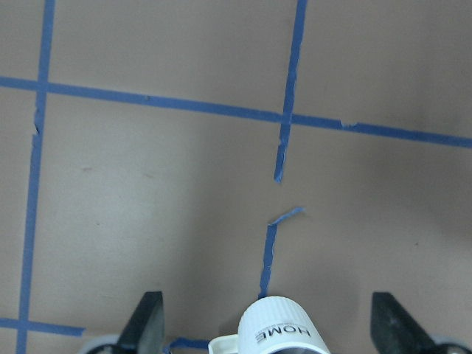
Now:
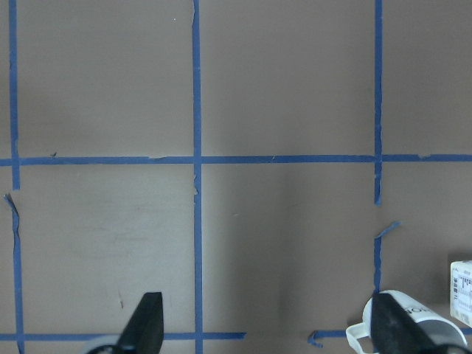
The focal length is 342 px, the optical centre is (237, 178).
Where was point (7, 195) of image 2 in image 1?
out of view
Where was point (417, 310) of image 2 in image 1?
[292, 330]
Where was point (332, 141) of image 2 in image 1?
[227, 87]
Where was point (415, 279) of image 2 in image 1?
[316, 286]
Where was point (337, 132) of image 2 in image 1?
[235, 75]
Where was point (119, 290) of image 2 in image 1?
out of view
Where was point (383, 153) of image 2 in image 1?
[293, 111]
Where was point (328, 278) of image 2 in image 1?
[200, 270]
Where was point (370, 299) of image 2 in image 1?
[253, 305]
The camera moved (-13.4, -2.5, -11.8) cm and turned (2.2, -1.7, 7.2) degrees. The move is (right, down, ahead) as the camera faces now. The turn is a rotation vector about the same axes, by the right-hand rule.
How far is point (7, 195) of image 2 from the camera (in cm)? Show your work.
In image 1: out of view, so can't triangulate
Depth ≈ 44.5 cm
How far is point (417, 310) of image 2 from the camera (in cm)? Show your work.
In image 1: (292, 330)
Lens distortion: small
Corrected for the turn = (292, 330) rotated by (-2.2, 1.7, -7.2) degrees = (323, 338)
Parallax in x = 323 - 417 = -94 px
Pixels from centre = 323 - 237 = 86 px
Depth = (focal length × move right - pixels from centre × move ahead) / parallax = (342 × (-13.4) - 86 × (-11.8)) / (-94) = (-4582.8 - (-1014.8)) / (-94) = -3568 / (-94) = 38.0 cm
